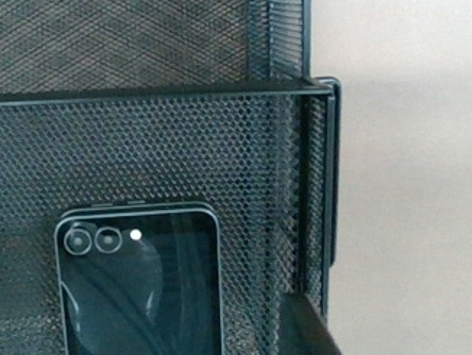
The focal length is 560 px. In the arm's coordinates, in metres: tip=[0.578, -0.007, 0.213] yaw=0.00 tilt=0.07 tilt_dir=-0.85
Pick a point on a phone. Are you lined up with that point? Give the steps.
Phone: at (139, 265)
Where the gripper would land: (122, 209)
Error right in the image: about 0.007 m
Error up in the image: about -0.027 m
Image right, in the arm's axes = (cos(yaw), sin(yaw)) = (cos(0.00), sin(0.00)) = (1.000, 0.000)
Image up, in the arm's axes = (-sin(yaw), cos(yaw)) = (0.000, 1.000)
Move = error right * image right + error up * image up = 0.007 * (1.000, 0.000) + (-0.027) * (0.000, 1.000) = (0.007, -0.027) m
Goal = tip + move = (0.578, -0.007) + (0.007, -0.027) = (0.585, -0.034) m
Distance to move = sqrt(0.007^2 + (-0.027)^2) = 0.028 m
Lined up (within 0.02 m)? 0.028 >= 0.02, so no
